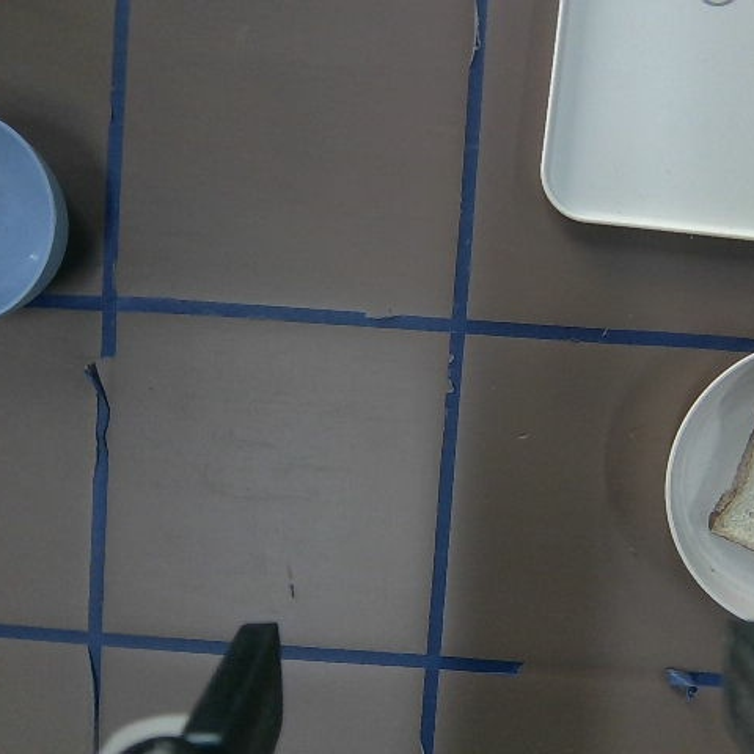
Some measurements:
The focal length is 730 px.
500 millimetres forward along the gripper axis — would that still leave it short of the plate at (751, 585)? Nope
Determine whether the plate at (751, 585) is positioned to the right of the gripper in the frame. Yep
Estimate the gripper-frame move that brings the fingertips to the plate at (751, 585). Right: 203 millimetres / down: 120 millimetres / forward: 330 millimetres
